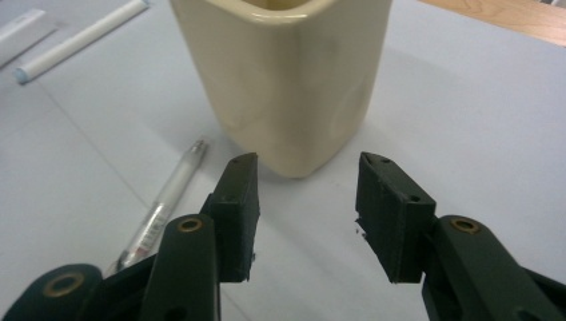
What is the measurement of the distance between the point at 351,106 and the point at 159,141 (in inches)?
5.42

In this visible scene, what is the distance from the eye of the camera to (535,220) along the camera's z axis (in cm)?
15.5

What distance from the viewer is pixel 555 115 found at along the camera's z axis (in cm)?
19.1

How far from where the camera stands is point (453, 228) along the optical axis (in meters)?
0.07

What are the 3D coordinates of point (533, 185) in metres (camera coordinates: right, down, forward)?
(0.145, 0.015, 0.166)

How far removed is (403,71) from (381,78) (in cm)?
2.0

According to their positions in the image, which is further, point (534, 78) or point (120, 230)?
point (534, 78)

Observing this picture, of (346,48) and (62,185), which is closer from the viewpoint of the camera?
(346,48)

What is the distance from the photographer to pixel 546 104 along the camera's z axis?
0.20m

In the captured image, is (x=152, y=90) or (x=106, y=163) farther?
(x=152, y=90)

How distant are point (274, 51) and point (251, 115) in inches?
1.83

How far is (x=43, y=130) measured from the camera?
22.6cm

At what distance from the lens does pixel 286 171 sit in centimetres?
16.8

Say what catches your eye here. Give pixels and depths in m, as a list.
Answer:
- cup (287, 80): 0.109 m

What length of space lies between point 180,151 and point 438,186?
16.8 cm

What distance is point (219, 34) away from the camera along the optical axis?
11.0 centimetres

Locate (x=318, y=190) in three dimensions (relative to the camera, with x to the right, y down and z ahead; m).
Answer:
(0.022, 0.018, 0.176)

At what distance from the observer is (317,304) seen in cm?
14.2
